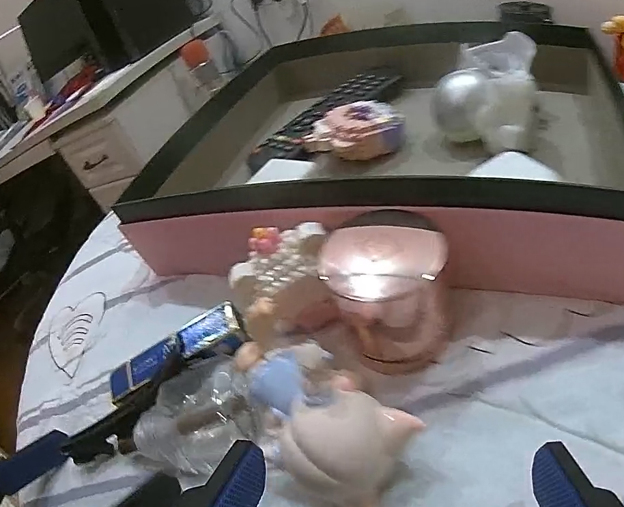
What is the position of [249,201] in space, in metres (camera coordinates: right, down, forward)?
(-0.029, -0.024, 0.192)

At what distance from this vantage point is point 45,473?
0.609 ft

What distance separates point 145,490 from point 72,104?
1.222 meters

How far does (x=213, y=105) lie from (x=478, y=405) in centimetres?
28.2

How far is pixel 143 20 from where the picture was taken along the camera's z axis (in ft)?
3.279

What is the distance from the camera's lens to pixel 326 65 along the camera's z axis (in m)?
0.363

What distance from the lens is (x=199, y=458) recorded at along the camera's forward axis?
0.494 feet

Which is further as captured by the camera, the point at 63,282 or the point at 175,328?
the point at 63,282

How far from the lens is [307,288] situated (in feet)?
0.532

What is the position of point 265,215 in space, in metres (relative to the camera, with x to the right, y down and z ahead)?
(-0.022, -0.017, 0.192)

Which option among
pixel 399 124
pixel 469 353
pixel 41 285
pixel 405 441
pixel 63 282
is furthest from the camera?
pixel 41 285

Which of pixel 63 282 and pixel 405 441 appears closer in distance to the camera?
pixel 405 441

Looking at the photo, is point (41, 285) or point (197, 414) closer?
point (197, 414)

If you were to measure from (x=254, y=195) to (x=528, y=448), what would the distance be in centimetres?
15.2

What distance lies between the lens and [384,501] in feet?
0.411

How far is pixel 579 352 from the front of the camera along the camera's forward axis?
13.7cm

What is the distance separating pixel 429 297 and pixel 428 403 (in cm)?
4.3

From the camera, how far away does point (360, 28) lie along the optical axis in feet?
3.589

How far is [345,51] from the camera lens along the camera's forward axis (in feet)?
1.144

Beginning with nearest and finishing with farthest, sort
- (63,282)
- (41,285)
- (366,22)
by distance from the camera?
(63,282) < (366,22) < (41,285)

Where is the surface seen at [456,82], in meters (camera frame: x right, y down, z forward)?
(0.081, -0.108, 0.234)

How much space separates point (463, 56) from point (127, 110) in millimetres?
955

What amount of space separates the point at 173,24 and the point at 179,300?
1.172 metres
